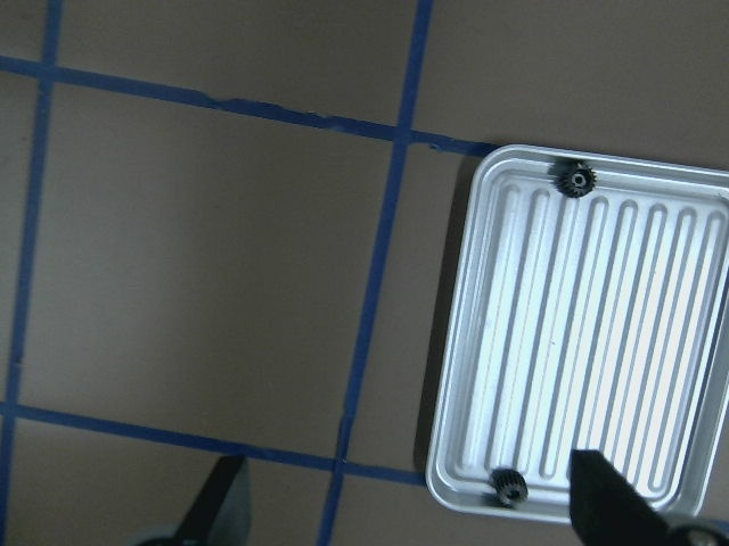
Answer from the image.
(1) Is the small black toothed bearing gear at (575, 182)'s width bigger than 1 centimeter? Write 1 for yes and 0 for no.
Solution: 1
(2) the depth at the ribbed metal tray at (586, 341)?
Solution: Roughly 37.1 centimeters.
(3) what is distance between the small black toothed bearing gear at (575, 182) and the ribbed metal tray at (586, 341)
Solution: Roughly 11.2 centimeters.
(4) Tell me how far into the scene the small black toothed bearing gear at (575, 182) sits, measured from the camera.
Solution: Roughly 34.8 centimeters.
